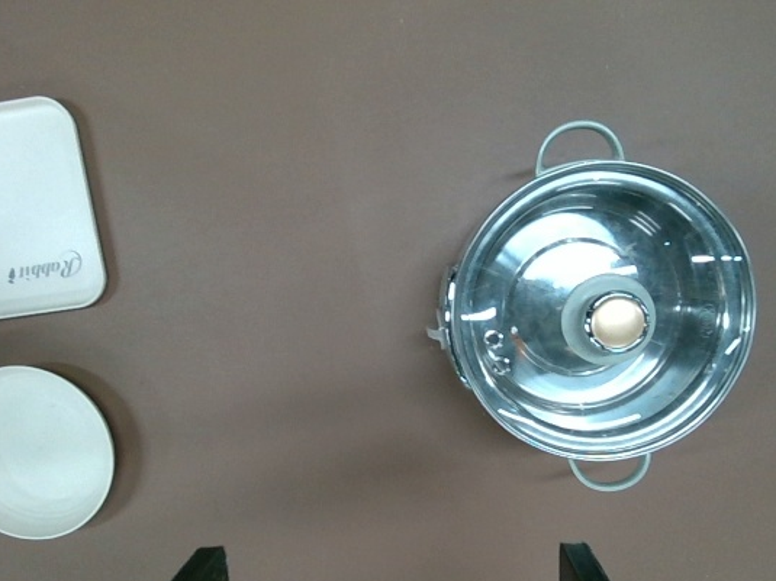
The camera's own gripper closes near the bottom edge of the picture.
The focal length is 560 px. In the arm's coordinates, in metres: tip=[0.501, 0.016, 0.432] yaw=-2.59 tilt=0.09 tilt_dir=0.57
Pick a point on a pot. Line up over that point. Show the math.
Pot: at (596, 312)
Going straight down, the gripper lands at: (452, 357)
Error right in the picture ≈ 0.111 m
Error up in the picture ≈ 0.056 m
Picture right, in the arm's axes = (cos(yaw), sin(yaw)) = (cos(-2.59), sin(-2.59)) = (-0.852, -0.524)
Picture up, in the arm's axes = (-sin(yaw), cos(yaw)) = (0.524, -0.852)
Move = error right * picture right + error up * picture up = 0.111 * (-0.852, -0.524) + 0.056 * (0.524, -0.852) = (-0.065, -0.106) m
New position = tip + move = (0.501, 0.016) + (-0.065, -0.106) = (0.436, -0.090) m
Distance to move = sqrt((-0.065)^2 + (-0.106)^2) = 0.124 m
Lined up before moving (within 0.02 m)? 0.124 >= 0.02, so no
